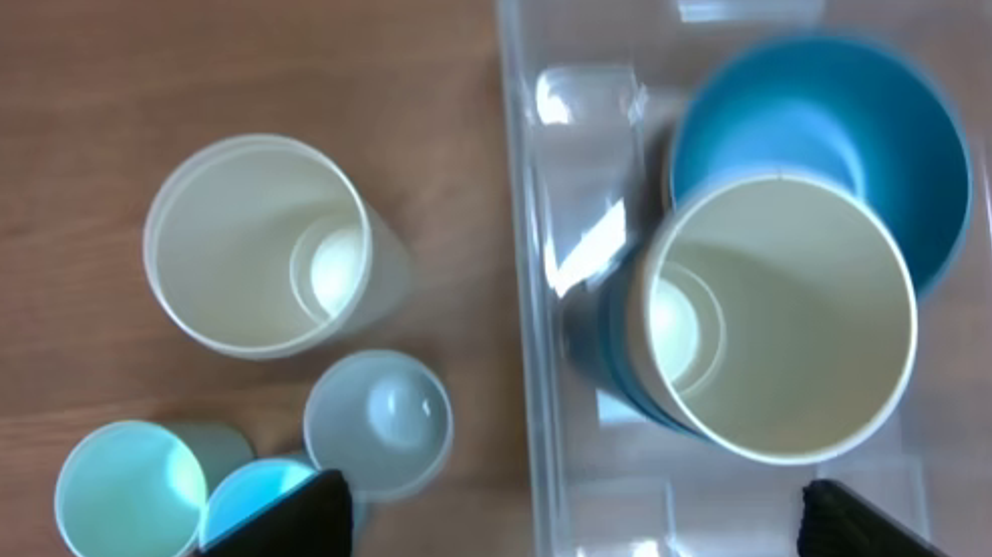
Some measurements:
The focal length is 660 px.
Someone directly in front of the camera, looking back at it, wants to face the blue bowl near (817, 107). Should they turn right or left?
left
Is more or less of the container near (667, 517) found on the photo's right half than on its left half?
more
